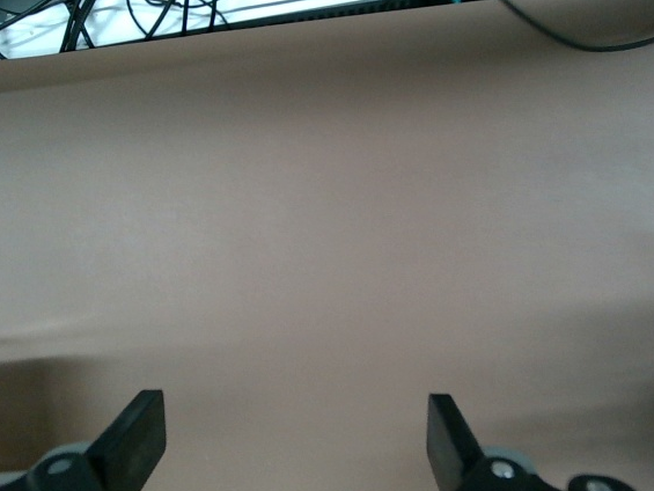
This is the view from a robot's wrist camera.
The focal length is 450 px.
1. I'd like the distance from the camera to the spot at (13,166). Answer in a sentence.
Along the camera's viewing axis, the spot at (13,166) is 585 mm out.
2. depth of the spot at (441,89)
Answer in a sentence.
As far as I can tell, the spot at (441,89) is 532 mm from the camera.
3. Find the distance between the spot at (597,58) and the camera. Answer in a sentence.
The spot at (597,58) lies at roughly 513 mm from the camera.
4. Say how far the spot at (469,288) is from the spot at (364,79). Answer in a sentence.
The distance separating the spot at (469,288) and the spot at (364,79) is roughly 281 mm.
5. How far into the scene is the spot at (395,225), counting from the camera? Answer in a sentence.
From the viewpoint of this photo, the spot at (395,225) is 533 mm away.
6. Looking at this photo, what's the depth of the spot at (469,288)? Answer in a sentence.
In this image, the depth of the spot at (469,288) is roughly 523 mm.
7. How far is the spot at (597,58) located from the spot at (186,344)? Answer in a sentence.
The straight-line distance between the spot at (597,58) and the spot at (186,344) is 598 mm.
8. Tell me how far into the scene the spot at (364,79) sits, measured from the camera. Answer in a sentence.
In this image, the depth of the spot at (364,79) is roughly 542 mm.
